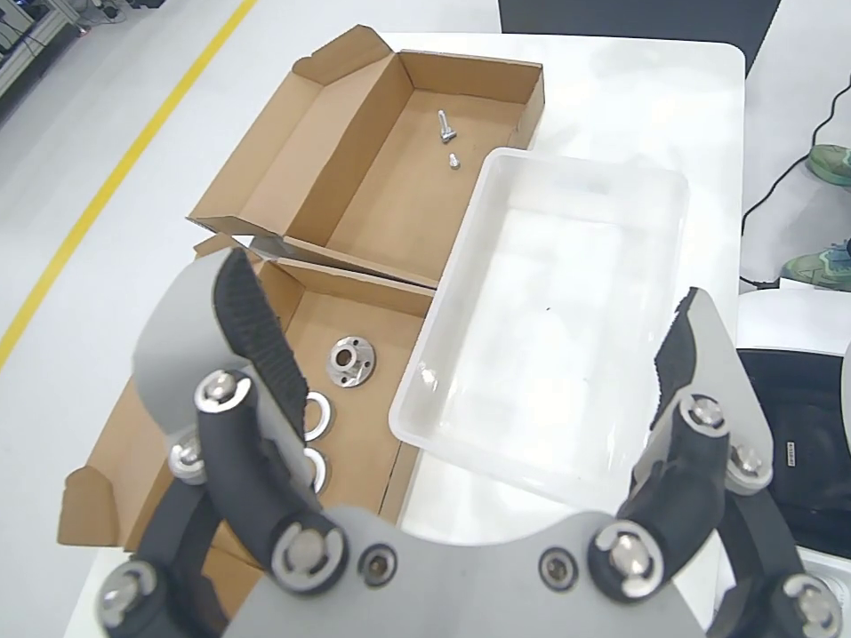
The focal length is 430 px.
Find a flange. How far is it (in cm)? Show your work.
Pixel: (349, 361)
Endpoints: (351, 336), (351, 387)
Size in the image = 387 − 336 = 51 px
Actual size ≈ 5.6 cm
Depth = focal length × actual size / size in the image = 430 × 5.6 / 51 = 47.2 cm
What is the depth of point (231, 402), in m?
0.07
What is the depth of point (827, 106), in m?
1.29
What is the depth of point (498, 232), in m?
0.51
